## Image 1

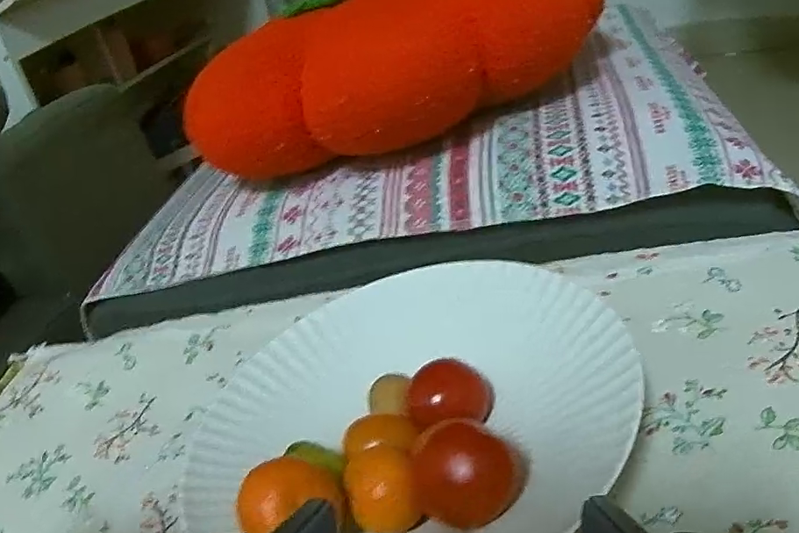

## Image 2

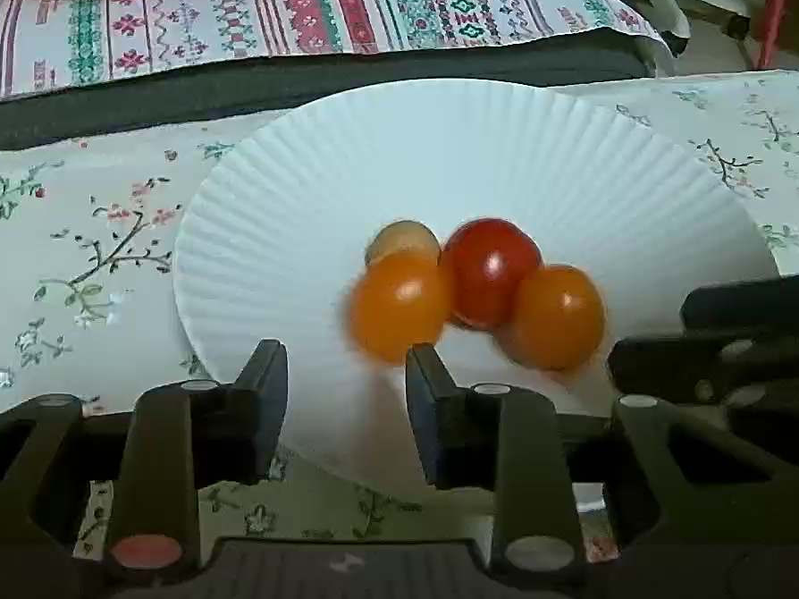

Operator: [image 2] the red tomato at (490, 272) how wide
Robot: 1.2 in
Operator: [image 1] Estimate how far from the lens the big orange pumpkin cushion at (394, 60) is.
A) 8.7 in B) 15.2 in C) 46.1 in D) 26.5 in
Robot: B
